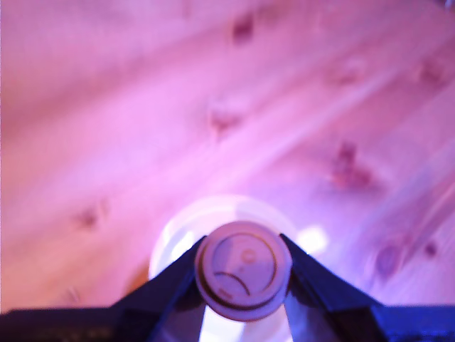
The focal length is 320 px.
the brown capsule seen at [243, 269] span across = 3.0 cm
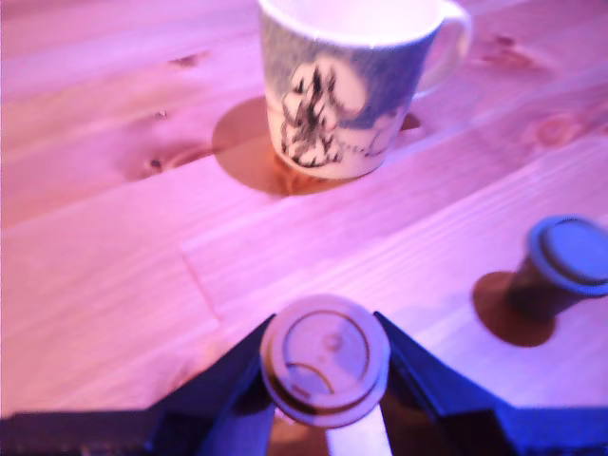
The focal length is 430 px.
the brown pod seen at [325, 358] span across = 2.9 cm
